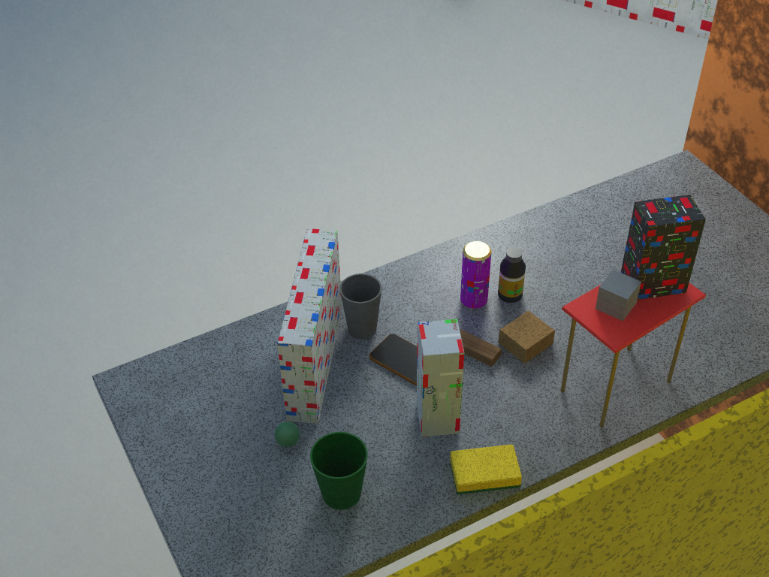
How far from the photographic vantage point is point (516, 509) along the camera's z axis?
273.1 cm

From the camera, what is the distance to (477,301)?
2.000 metres

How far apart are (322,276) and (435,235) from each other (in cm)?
173.4

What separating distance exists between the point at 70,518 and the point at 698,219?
1.850 metres

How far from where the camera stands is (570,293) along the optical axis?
2.046 metres

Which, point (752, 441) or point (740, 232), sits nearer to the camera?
point (752, 441)

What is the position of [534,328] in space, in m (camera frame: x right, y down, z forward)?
(0.275, 0.074, 1.928)

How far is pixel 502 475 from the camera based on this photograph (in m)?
1.707

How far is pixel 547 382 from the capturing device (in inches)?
74.17

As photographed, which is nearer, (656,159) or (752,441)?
(752,441)

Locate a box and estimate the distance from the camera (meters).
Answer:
[663,245], 1.645 meters

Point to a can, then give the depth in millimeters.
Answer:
[475,274], 1950 millimeters

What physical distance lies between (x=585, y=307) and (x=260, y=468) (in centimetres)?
60.1

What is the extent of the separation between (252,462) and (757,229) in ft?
3.779

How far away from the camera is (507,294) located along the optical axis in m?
2.015

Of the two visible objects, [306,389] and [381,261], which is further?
[381,261]

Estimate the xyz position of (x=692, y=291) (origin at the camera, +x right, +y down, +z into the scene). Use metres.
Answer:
(0.509, 0.006, 1.736)

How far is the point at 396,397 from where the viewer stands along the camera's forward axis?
1.863 meters

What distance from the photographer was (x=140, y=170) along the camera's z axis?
3.771m
